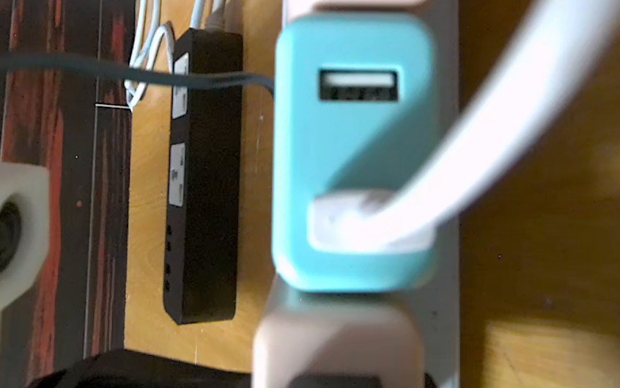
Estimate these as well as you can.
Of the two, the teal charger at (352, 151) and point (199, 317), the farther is point (199, 317).
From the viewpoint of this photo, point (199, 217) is 279 millimetres away.
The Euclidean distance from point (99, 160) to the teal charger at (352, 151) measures 706 millimetres.
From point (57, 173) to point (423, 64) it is 709 millimetres.
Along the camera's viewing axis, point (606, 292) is 101 millimetres out.
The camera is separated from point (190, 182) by 276 millimetres.
